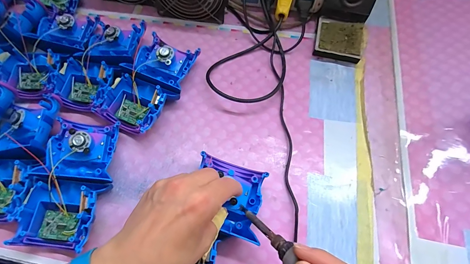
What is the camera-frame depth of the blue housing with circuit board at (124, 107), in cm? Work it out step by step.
Edge pixels: (104, 88), (156, 120)
Physical size parallel to the image plane ≈ 8.5 cm
Size in pixels = √((156 − 104)² + (120 − 88)²) = 61 px
Focal length ≈ 270 px
Depth = focal length × physical size / size in pixels = 270 × 8.5 / 61 = 37.6 cm
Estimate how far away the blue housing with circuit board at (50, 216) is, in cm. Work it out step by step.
Edge pixels: (17, 210), (93, 219)
Physical size parallel to the image plane ≈ 8.9 cm
Size in pixels = √((93 − 17)² + (219 − 210)²) = 77 px
Depth = focal length × physical size / size in pixels = 270 × 8.9 / 77 = 31.2 cm
